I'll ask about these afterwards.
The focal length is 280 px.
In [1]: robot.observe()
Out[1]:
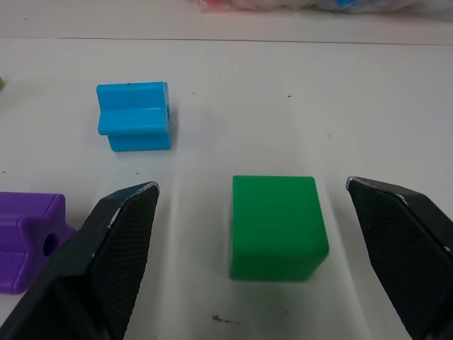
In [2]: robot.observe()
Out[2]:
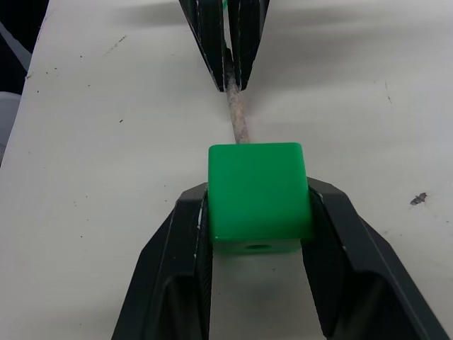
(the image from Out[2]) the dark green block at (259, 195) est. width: 2.7 centimetres
